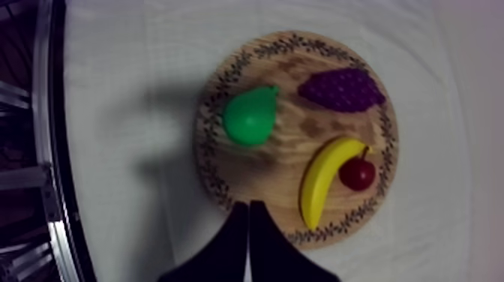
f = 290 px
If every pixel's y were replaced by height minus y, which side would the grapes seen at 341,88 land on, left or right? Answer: right
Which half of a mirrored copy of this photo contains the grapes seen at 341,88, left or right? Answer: left
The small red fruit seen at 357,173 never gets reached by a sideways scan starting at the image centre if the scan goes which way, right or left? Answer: left
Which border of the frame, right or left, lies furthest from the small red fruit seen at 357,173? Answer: left
